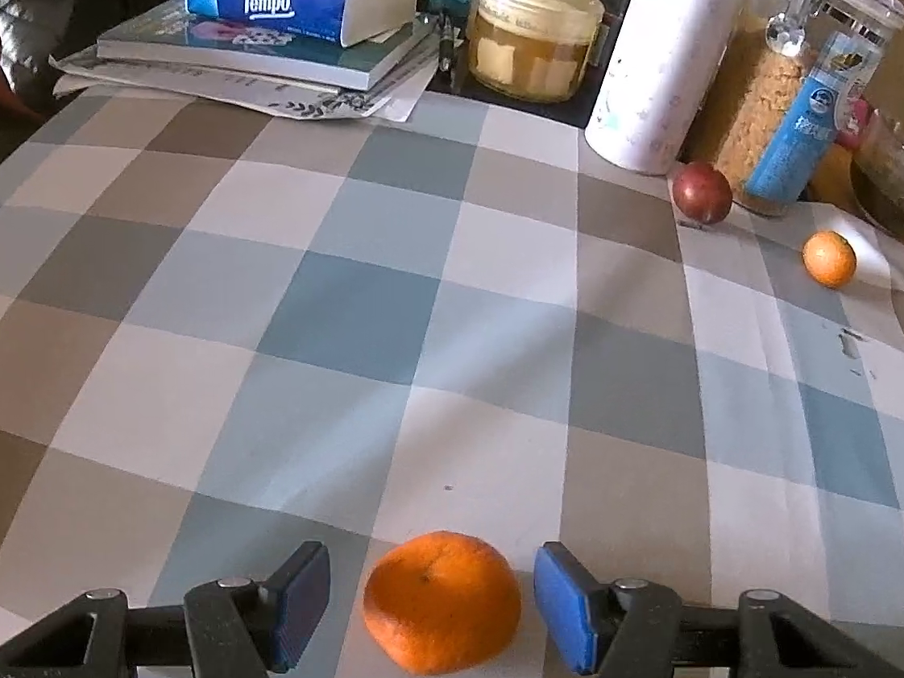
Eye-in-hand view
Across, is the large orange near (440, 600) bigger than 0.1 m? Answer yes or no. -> No
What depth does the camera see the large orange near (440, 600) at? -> 0.155 m
